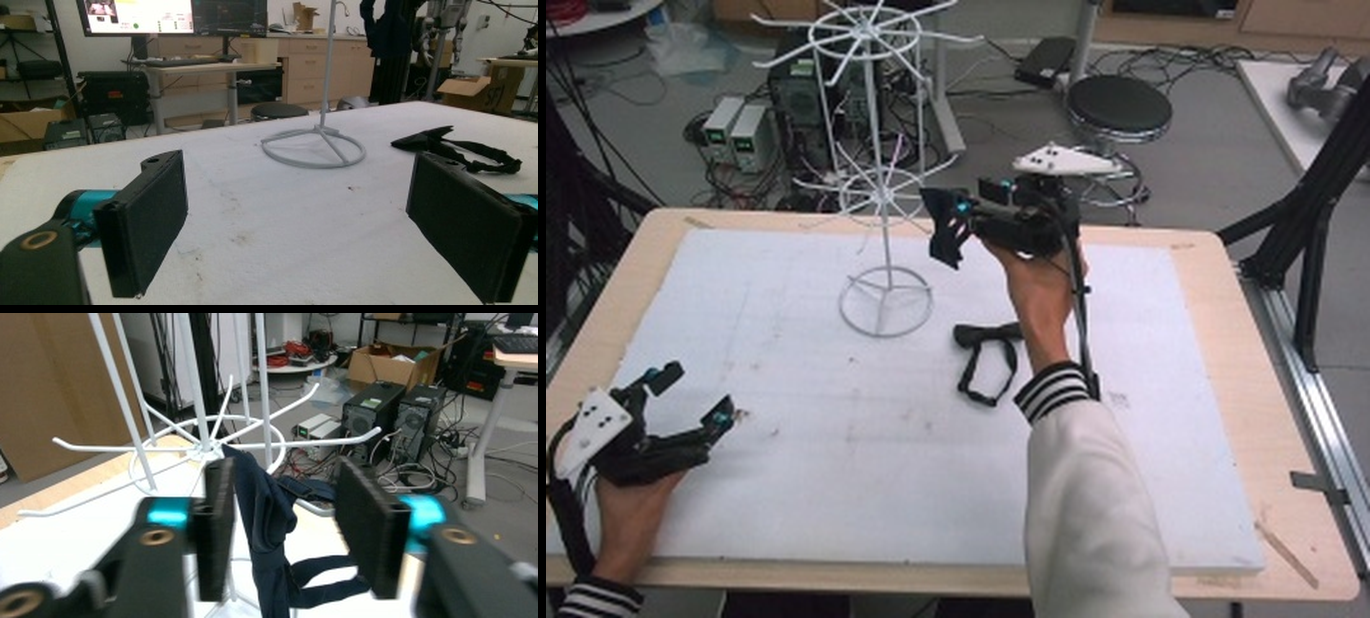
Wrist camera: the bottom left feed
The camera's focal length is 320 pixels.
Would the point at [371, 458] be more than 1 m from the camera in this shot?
Yes.

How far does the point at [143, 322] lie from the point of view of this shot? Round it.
2.0 m.

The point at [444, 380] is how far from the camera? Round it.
2.5 m.

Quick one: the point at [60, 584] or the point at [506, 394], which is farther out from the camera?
The point at [506, 394].

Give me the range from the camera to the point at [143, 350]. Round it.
2.1 m.

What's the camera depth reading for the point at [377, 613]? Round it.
0.3 m.

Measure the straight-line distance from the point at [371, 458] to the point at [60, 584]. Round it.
1.4 m.

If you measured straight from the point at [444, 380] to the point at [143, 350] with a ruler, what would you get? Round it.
2.2 m.

